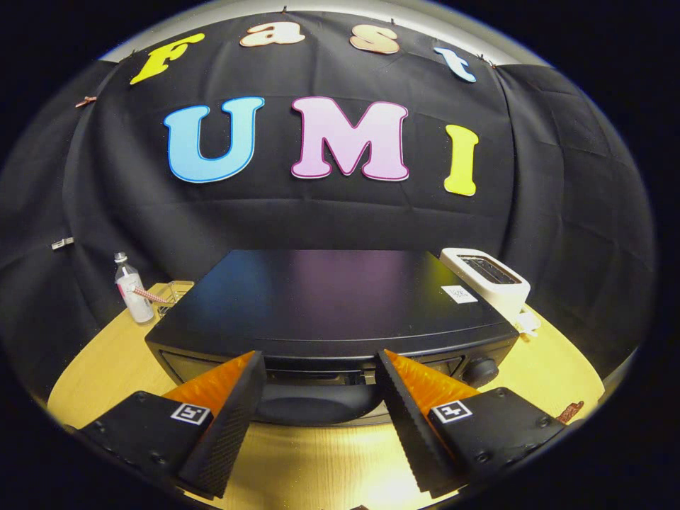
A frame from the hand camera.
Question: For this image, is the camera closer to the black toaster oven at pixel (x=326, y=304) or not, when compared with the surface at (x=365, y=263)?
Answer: Yes.

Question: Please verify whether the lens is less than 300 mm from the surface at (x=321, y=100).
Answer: No.

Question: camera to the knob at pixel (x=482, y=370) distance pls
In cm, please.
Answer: Estimated at 15.3 cm.

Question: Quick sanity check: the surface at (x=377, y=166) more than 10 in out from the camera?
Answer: Yes.

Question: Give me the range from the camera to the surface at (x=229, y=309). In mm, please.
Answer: The surface at (x=229, y=309) sits about 184 mm away.

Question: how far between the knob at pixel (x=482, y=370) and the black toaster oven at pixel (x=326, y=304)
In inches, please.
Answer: About 6.5 in, straight-line.

